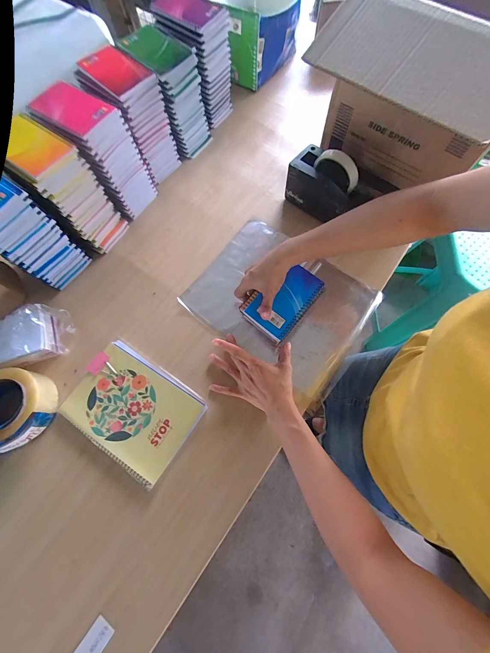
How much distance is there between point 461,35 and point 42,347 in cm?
78.8

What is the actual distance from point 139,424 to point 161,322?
19.9 cm

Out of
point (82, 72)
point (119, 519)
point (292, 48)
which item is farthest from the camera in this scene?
point (292, 48)

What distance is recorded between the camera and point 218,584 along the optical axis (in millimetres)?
1225

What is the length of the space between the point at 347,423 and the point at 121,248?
0.664 metres

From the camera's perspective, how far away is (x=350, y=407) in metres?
0.624

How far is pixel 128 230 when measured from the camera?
0.642 meters

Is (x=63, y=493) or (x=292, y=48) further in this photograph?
(x=292, y=48)

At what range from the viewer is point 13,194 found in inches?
16.27

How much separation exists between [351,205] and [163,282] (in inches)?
16.69

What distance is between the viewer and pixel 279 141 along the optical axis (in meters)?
0.724

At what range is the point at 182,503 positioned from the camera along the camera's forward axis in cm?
45.2

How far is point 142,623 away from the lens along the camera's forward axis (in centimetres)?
40.4

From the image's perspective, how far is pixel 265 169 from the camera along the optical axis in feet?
2.267

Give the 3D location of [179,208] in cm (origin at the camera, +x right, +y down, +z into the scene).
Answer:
(-15.8, -28.5, 65.2)

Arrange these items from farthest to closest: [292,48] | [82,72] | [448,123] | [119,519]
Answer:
[292,48] → [82,72] → [119,519] → [448,123]

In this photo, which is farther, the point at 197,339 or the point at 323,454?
the point at 197,339

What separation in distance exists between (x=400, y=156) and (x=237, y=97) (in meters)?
0.530

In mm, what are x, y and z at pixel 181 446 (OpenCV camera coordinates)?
(-110, 208, 469)

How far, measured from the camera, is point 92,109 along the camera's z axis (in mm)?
479

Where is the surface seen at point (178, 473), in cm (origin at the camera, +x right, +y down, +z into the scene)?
(-11.3, 25.1, 46.1)

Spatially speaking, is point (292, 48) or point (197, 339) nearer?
point (197, 339)

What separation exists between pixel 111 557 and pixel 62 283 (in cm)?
51.5
